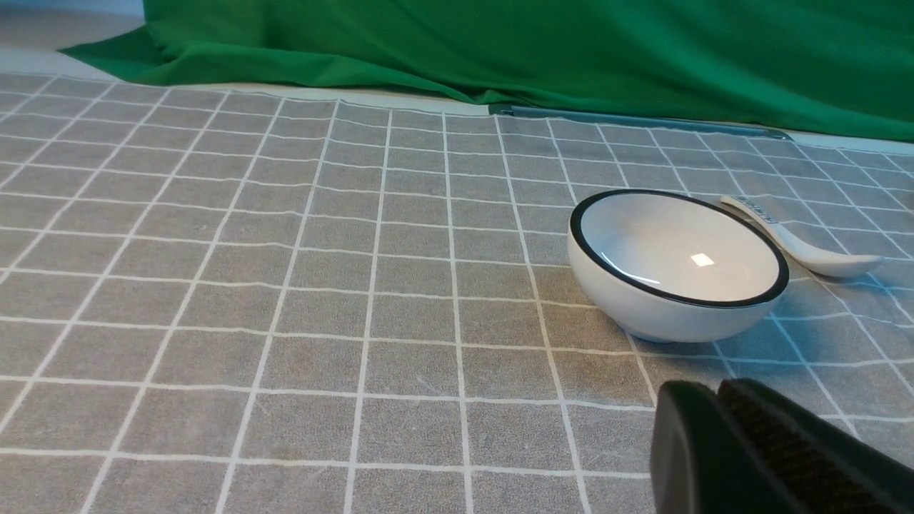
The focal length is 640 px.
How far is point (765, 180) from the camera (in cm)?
54.2
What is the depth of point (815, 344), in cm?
37.2
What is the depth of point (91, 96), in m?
0.53
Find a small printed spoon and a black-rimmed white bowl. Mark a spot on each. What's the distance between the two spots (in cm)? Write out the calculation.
Small printed spoon: at (807, 245), depth ≈ 44.9 cm
Black-rimmed white bowl: at (678, 265), depth ≈ 37.5 cm
Offset in the image plane ≈ 11.5 cm
Depth offset = 44.9 - 37.5 = 7.4 cm
Total distance = sqrt(offset in the image plane^2 + depth offset^2) = sqrt(11.5^2 + 7.4^2) = 13.7 cm
